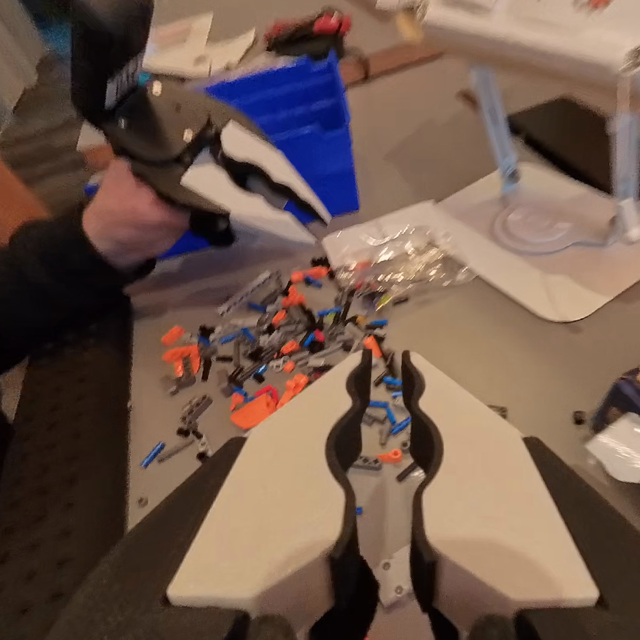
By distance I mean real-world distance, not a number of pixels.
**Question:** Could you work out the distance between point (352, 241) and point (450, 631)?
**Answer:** 36cm

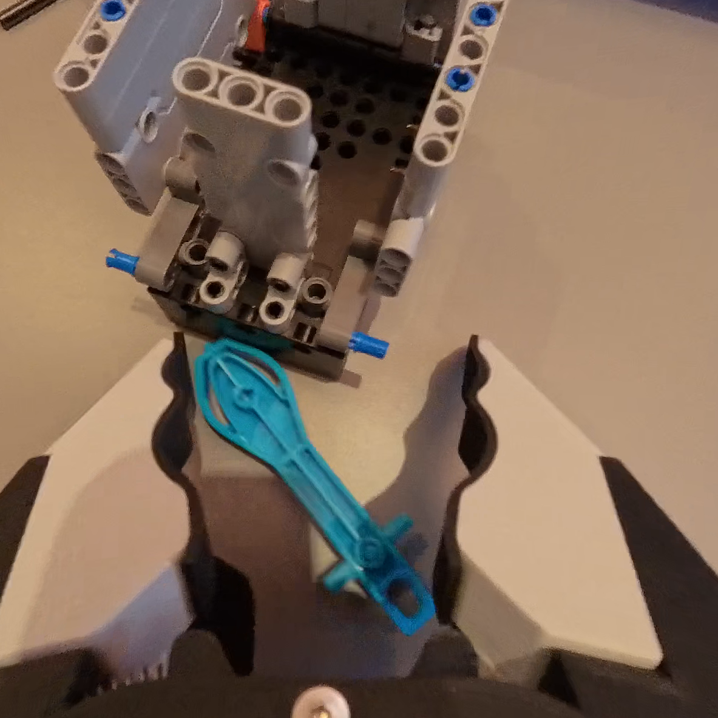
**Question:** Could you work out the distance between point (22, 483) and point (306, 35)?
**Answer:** 14cm

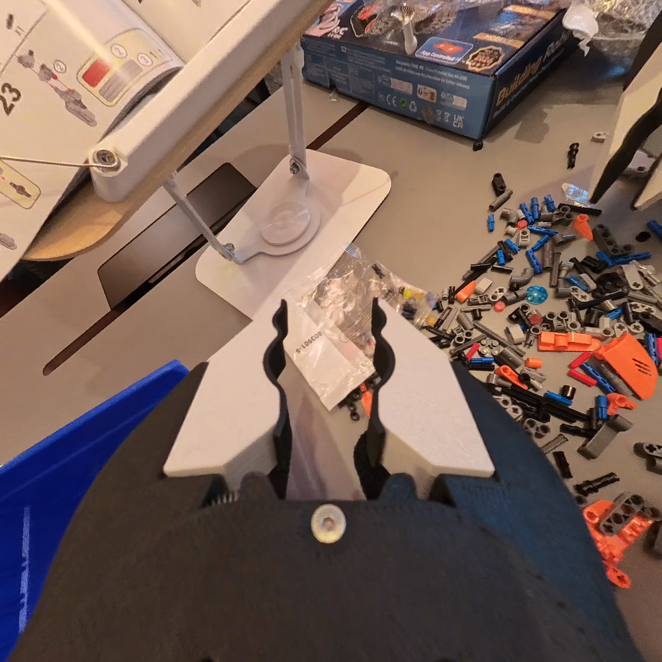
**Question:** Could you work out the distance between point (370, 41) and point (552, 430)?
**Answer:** 44cm

